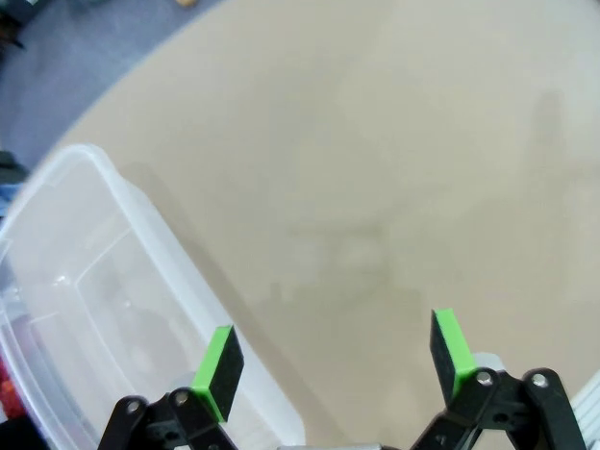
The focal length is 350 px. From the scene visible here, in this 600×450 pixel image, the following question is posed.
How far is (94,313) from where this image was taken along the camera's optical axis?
0.329 meters

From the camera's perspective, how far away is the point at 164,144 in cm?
33.7

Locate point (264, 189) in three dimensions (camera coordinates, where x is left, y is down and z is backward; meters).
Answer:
(0.032, -0.032, -0.319)

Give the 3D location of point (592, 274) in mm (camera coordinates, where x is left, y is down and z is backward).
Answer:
(-309, 51, -272)

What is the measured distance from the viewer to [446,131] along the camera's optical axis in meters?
0.303

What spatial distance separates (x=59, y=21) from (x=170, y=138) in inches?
88.03

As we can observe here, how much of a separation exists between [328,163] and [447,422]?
263 mm

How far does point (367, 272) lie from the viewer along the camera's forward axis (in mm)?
302

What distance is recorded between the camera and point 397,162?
0.307 meters

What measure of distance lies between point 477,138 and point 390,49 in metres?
0.125

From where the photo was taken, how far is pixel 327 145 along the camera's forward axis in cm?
31.6

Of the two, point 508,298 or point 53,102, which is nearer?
point 508,298

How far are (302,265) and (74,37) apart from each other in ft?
6.965

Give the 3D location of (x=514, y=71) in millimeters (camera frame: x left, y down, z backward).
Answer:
(-230, -165, -299)

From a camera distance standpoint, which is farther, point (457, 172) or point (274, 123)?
point (274, 123)

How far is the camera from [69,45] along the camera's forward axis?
4.982ft

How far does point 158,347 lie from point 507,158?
39.3 centimetres

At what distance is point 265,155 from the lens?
322 mm

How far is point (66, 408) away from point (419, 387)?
0.344 metres

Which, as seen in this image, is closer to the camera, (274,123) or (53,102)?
(274,123)

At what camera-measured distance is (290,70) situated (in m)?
0.327
